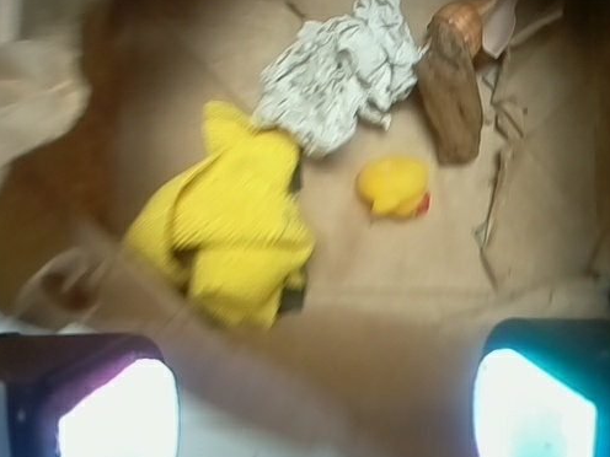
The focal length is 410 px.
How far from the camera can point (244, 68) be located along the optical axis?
0.655 ft

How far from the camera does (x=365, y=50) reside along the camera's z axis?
17.1 cm

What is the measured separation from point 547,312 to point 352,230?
10.8 centimetres

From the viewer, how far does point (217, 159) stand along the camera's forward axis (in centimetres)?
17.8

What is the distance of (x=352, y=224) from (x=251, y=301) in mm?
67

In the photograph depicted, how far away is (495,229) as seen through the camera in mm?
202

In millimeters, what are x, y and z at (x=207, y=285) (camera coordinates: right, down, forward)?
(-38, 23, 160)

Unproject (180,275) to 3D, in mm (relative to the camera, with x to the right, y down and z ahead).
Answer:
(-51, 19, 166)

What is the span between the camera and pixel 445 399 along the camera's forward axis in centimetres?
20.4

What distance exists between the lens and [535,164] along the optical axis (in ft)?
0.653

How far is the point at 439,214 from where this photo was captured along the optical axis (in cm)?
20.3

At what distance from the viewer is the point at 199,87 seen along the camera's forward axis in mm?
201

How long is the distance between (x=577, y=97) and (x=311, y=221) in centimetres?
14.9

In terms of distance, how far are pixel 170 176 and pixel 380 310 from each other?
0.411 feet

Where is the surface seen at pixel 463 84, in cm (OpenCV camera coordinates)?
(6.6, -6.0, 16.4)

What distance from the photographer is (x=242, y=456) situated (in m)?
0.210

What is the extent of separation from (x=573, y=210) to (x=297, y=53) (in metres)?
0.158

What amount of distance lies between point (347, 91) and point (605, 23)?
139mm
